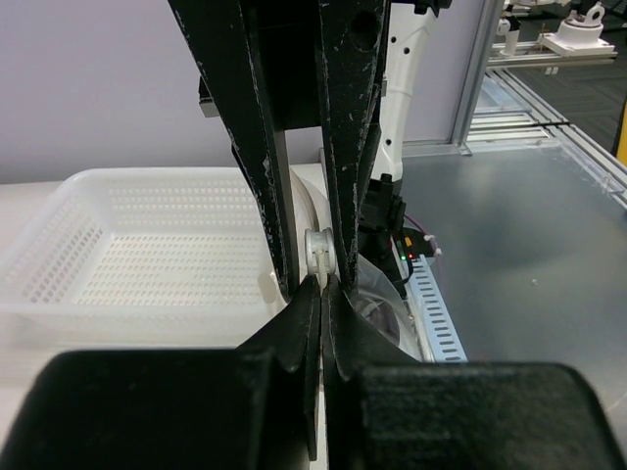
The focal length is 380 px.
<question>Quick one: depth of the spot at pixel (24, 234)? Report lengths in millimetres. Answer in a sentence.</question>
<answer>It's 483 mm away.</answer>
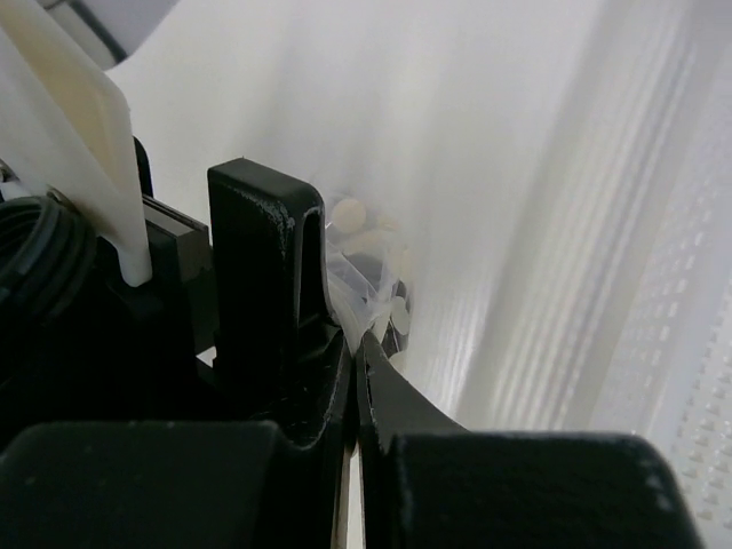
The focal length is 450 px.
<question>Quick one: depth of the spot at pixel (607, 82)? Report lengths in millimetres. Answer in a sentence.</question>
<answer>It's 260 mm away.</answer>
